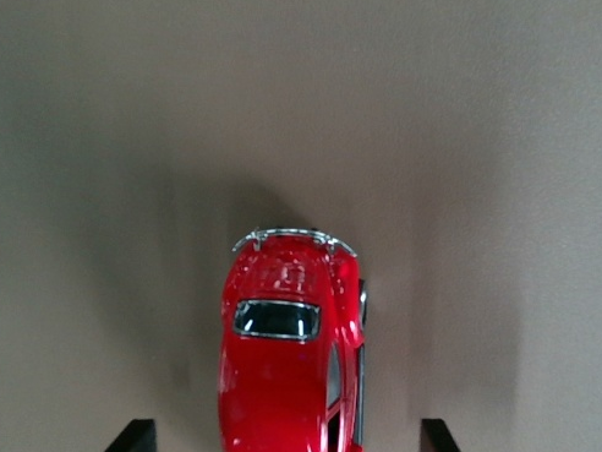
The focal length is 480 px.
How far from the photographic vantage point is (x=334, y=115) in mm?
153

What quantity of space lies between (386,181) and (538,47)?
58 mm

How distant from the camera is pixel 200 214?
0.560 ft

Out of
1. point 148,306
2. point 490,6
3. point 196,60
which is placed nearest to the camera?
point 490,6

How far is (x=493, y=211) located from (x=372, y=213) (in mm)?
38

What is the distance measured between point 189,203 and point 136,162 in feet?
0.08

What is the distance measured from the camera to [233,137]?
0.16 meters

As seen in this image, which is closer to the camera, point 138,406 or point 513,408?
point 513,408

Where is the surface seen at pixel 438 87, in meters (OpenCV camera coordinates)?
(0.042, -0.042, 0.144)

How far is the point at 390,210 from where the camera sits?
153 mm

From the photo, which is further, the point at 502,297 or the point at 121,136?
the point at 121,136

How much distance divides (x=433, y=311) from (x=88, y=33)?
152 millimetres

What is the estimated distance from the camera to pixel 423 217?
151 mm

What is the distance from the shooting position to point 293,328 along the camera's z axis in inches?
5.05

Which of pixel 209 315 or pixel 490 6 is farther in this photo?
pixel 209 315

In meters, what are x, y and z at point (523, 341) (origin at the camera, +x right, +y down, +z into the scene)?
(0.072, 0.037, 0.149)

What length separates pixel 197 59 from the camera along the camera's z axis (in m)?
0.16

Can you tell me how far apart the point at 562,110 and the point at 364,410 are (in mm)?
117

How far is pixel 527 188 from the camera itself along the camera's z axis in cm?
14.2

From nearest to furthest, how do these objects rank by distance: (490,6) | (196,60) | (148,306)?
(490,6)
(196,60)
(148,306)

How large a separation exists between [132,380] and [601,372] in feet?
0.56

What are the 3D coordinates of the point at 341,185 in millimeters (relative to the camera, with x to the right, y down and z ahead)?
(14, -13, 156)

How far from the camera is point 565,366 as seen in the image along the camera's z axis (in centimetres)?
14.7
